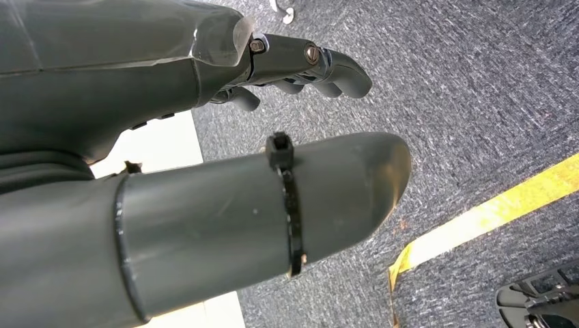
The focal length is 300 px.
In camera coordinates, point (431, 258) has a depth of 56 cm.
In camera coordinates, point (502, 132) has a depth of 48 cm.
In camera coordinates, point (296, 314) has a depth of 83 cm.
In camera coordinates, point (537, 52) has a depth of 46 cm.
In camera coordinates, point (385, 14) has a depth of 66 cm.
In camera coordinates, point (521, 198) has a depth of 46 cm.
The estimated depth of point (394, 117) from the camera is 63 cm.
